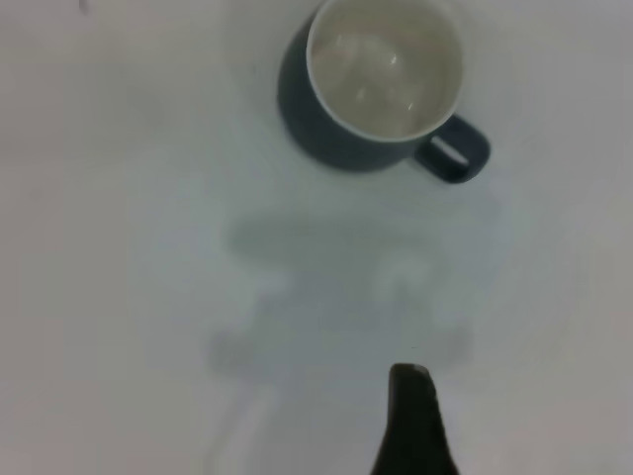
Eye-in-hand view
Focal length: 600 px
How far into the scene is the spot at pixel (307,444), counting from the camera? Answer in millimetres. 361 millimeters
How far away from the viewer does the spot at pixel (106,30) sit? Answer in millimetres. 346 millimeters
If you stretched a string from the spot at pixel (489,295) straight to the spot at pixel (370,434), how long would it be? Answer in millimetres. 113 millimeters
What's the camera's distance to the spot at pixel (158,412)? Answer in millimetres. 347 millimeters
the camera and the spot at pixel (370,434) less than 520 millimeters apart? yes
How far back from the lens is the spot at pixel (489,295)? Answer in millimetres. 378 millimeters
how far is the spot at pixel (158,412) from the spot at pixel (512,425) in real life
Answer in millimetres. 217 millimeters
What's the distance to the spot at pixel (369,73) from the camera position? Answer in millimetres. 365 millimeters
